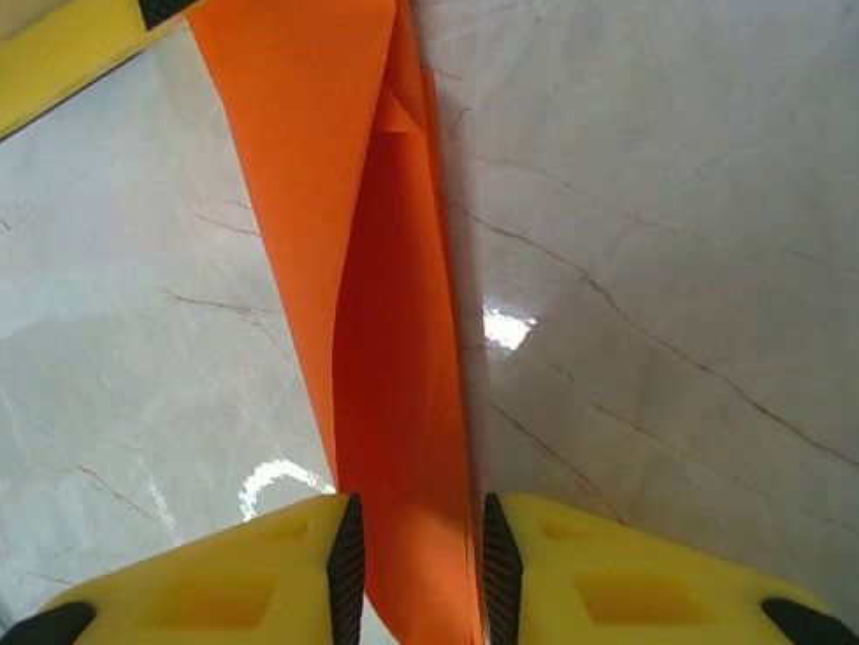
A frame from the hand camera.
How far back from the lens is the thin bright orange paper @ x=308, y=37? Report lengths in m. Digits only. 0.097
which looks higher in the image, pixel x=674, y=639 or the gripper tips the gripper tips
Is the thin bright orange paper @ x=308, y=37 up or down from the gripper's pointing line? up
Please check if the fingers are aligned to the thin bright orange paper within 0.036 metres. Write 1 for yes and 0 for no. 0
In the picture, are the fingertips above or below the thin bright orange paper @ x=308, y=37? below
